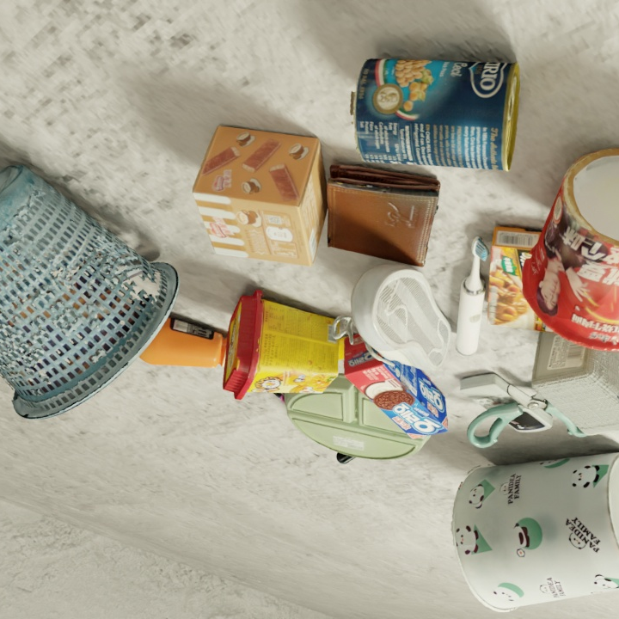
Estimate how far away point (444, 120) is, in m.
0.53
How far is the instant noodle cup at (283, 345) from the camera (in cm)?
95.6
